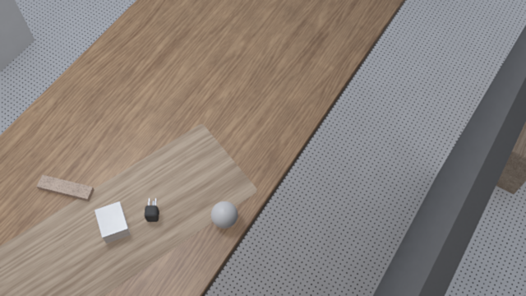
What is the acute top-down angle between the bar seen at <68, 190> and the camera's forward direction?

77 deg.

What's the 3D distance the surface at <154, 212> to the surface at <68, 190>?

7 inches.

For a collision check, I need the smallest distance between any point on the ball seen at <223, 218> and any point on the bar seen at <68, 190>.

10 inches.

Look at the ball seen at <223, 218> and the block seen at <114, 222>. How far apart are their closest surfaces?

6 inches.

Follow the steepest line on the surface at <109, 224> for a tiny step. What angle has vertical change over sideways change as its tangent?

0 deg.

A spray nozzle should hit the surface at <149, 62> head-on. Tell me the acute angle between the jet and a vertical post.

0 deg.

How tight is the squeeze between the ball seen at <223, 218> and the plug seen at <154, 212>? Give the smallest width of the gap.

4 inches.

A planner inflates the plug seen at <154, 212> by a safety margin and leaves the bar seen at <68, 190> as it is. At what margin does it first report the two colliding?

5 inches.

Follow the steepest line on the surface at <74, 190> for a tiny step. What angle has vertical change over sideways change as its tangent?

1 deg.

